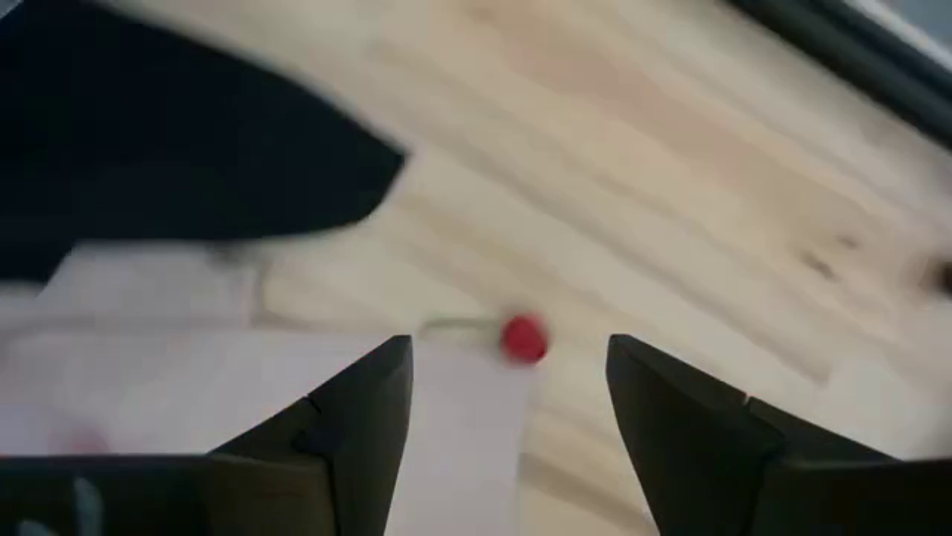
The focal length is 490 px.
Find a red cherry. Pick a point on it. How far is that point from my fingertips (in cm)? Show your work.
Where the fingertips would meet: pixel (520, 352), depth ≈ 10.9 cm
Red cherry: pixel (524, 340), depth ≈ 24.8 cm
Ahead = object depth - fingertip depth = 24.8 - 10.9 = 13.9 cm
Right of the fingertips ≈ 1.6 cm
Down from the fingertips ≈ 1.7 cm
Total distance = sqrt(ahead^2 + right^2 + down^2) = sqrt(13.9^2 + 1.6^2 + 1.7^2) = 14.1 cm
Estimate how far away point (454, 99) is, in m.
0.239
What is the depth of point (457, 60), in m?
0.237
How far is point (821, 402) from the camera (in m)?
0.260
